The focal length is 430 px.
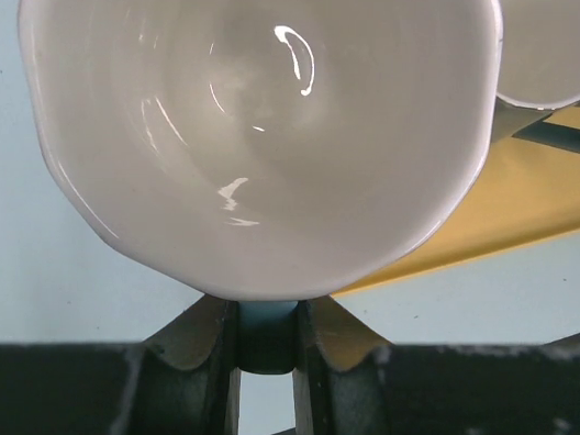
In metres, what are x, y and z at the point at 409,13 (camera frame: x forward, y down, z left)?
(0.087, -0.041, -0.024)

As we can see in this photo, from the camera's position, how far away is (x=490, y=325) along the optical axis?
0.293 metres

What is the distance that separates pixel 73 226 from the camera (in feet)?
0.974

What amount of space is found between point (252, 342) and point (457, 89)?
0.075 meters

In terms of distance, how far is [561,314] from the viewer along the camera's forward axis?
295 millimetres

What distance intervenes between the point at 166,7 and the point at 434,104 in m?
0.061

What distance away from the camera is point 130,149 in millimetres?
88

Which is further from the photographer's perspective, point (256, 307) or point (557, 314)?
point (557, 314)

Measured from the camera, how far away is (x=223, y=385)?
7.0cm

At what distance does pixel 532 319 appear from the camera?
294mm

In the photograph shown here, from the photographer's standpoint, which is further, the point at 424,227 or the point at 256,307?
the point at 256,307

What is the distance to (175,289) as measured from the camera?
0.293 metres

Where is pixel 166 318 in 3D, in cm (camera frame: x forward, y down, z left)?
(29.1, 6.9, 8.5)

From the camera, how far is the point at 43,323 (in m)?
0.289

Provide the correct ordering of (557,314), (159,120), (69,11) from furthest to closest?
(557,314) > (159,120) > (69,11)

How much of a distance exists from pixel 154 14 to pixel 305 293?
66mm

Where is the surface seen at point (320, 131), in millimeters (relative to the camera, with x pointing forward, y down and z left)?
(109, -22, -8)

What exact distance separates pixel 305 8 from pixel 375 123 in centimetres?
3.3

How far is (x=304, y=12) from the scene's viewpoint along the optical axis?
104mm

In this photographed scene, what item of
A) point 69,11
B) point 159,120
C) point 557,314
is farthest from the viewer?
point 557,314

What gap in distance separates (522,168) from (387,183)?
254 millimetres

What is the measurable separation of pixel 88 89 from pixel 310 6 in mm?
55

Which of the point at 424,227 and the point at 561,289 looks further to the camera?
the point at 561,289
